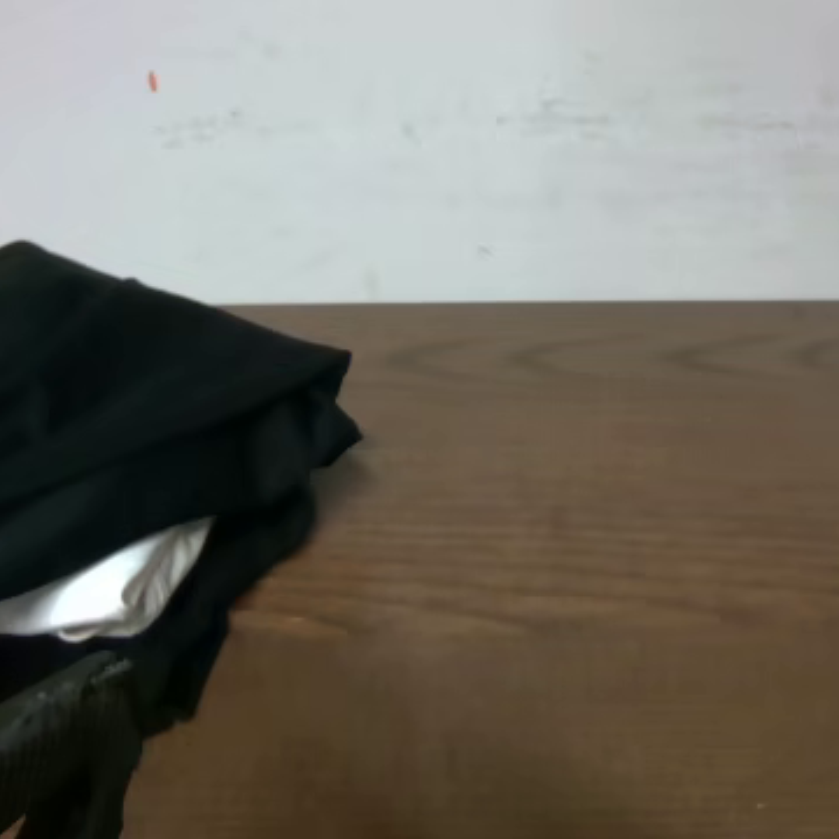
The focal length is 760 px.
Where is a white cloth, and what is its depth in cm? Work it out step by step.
Pixel: (106, 602)
Endpoints: (86, 568), (116, 637)
Size in pixels = √((116 − 86)² + (637 − 568)²) = 75 px
True size ≈ 2.5 cm
Distance from the camera = focal length × true size ÷ size in pixels = 760 × 2.5 ÷ 75 = 25.3 cm
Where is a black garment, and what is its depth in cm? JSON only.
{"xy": [8, 422], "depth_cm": 27.3}
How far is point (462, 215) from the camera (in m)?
0.58
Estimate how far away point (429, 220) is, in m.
0.58
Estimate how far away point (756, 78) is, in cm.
53.4
